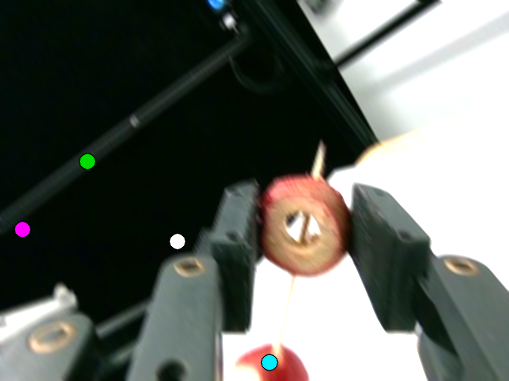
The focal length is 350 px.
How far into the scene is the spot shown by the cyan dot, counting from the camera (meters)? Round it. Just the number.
0.1
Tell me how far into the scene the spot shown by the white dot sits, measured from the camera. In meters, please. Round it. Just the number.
1.4
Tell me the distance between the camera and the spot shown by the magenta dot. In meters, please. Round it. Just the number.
1.2
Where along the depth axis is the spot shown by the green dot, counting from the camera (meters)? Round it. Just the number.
1.3
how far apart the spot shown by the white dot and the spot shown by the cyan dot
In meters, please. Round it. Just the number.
1.3
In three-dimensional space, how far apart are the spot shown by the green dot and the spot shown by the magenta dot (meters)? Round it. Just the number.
0.3
